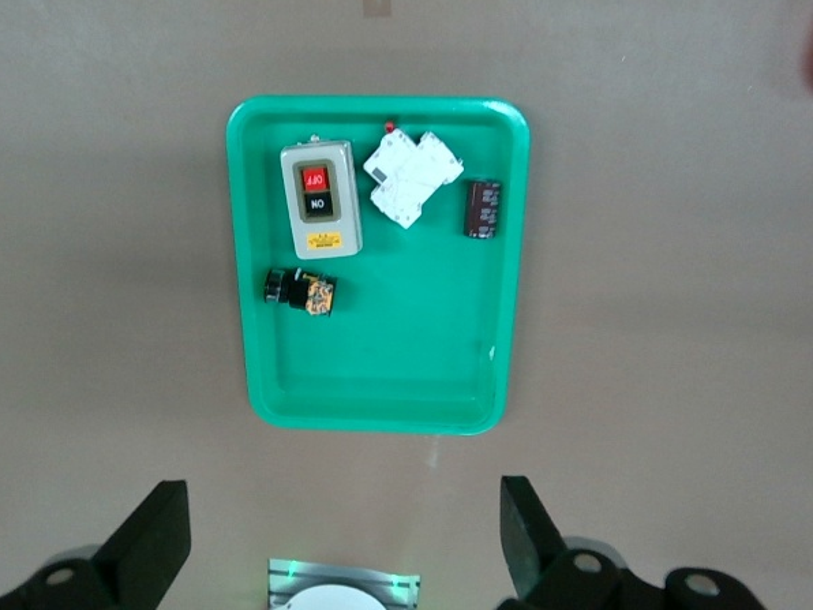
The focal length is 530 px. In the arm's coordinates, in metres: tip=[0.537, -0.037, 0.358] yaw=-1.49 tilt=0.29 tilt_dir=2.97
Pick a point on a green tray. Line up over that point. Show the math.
Green tray: pixel (408, 356)
Spot straight below the gripper: (396, 216)
Gap right in the picture ≈ 0.011 m
Gap up in the picture ≈ -0.148 m
Picture right, in the arm's axes = (cos(yaw), sin(yaw)) = (cos(-1.49), sin(-1.49)) = (0.081, -0.997)
Picture up, in the arm's axes = (-sin(yaw), cos(yaw)) = (0.997, 0.081)
Move = gap right × picture right + gap up × picture up = 0.011 × (0.081, -0.997) + (-0.148) × (0.997, 0.081) = (-0.147, -0.023) m
New position = tip + move = (0.537, -0.037) + (-0.147, -0.023) = (0.390, -0.060) m
Length of the move = √((-0.147)² + (-0.023)²) = 0.149 m
Lined up already (within 0.02 m)? 0.149 ≥ 0.02, so no
